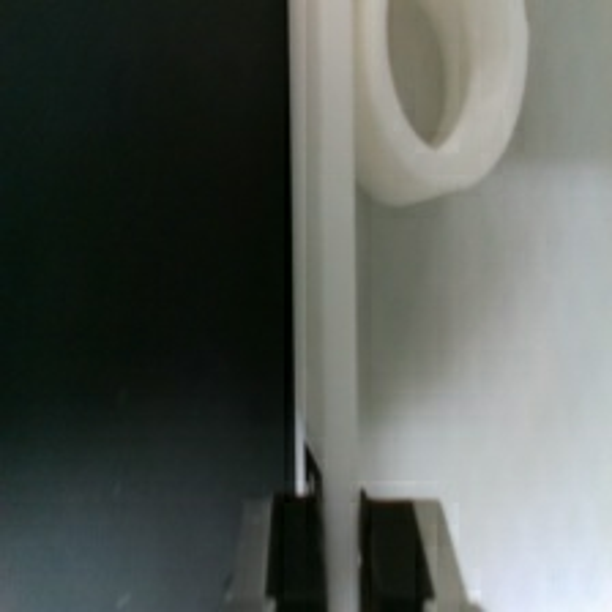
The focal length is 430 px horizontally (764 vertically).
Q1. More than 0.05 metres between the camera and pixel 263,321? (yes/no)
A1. Yes.

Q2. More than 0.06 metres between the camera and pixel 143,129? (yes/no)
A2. Yes.

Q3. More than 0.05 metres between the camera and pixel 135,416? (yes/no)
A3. Yes.

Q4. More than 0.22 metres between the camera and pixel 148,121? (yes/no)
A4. No.

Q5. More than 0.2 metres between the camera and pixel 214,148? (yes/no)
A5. No.

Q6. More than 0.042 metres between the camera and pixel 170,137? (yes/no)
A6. Yes.

